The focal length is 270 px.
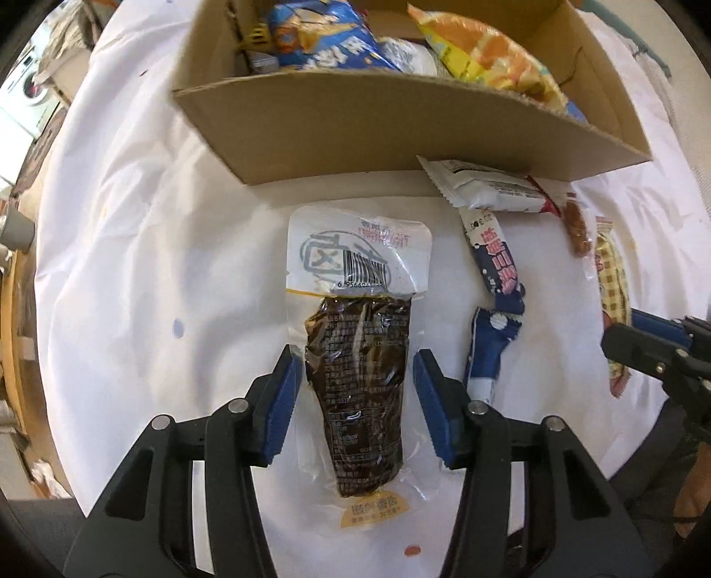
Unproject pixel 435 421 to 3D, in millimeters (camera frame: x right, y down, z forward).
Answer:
(25, 43, 77)

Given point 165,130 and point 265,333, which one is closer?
point 265,333

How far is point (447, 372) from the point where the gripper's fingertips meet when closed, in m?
0.056

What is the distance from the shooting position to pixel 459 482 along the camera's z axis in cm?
12.8

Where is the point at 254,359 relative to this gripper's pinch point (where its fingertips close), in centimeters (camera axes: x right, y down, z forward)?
(-5.5, 0.5, 0.7)

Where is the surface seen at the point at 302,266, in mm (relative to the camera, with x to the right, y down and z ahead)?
(-22, -7, 108)

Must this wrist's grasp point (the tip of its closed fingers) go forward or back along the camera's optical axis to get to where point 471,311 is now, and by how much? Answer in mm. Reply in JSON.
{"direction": "forward", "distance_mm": 22}

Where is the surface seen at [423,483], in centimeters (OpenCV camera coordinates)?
(3.9, 11.6, 12.7)

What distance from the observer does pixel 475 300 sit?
0.154 m

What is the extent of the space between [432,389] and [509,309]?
89 mm

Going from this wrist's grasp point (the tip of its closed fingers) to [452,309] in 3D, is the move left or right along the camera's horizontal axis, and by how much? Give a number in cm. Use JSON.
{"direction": "right", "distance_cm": 5.6}

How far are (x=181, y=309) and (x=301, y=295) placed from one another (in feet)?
0.286

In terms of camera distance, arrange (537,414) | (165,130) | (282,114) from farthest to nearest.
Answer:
(165,130) → (537,414) → (282,114)

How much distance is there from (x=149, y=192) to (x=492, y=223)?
23.6 centimetres

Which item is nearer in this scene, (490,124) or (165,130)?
(490,124)

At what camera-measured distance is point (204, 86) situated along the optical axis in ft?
0.218

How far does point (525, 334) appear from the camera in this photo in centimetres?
15.2

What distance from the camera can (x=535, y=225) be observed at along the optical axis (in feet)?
0.558

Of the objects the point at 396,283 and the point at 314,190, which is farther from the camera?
the point at 314,190

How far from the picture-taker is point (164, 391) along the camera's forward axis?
12.7 centimetres

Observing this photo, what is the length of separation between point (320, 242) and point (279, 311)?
0.173ft

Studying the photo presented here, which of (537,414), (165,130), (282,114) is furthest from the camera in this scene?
(165,130)

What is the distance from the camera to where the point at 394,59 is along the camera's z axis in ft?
0.384

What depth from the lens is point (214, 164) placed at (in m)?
0.157

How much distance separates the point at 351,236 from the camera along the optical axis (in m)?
0.115

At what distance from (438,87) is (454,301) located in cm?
11.4

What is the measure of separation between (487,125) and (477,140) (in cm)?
1.7
